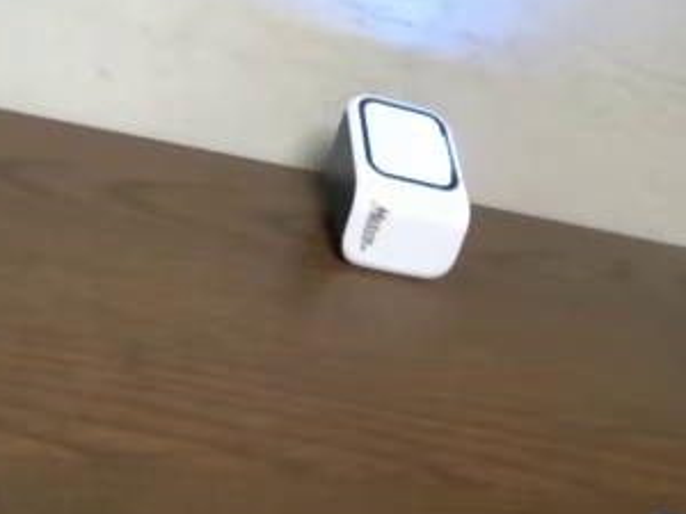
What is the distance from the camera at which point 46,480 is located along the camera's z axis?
28.2cm

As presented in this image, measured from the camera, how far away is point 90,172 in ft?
1.670

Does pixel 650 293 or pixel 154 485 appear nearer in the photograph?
pixel 154 485

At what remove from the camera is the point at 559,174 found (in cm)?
70.9

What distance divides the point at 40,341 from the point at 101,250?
0.315ft

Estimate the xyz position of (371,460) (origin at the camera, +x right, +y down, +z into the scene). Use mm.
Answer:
(13, 100, 362)

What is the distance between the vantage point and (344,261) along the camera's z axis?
0.525 metres

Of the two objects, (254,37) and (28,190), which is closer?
(28,190)

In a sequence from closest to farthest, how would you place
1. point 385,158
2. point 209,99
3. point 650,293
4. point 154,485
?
point 154,485 < point 385,158 < point 209,99 < point 650,293

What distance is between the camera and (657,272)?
717 millimetres

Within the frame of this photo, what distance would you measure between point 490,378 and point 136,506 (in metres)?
0.247

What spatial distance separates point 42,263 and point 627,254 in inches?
21.51

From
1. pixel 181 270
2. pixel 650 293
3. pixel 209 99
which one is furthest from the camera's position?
pixel 650 293

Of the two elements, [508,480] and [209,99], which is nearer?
[508,480]

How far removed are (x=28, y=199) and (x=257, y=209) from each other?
0.165 meters

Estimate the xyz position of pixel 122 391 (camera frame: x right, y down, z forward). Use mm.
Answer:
(-104, 64, 340)

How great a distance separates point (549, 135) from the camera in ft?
2.243

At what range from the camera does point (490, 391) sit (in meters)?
0.450

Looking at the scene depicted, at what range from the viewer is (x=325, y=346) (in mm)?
430

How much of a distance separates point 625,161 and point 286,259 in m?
0.381

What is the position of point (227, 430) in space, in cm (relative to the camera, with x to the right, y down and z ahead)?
(-5.5, 8.2, 34.3)

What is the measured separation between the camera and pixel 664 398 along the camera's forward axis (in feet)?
1.695

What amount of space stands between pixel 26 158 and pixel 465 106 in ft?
1.175
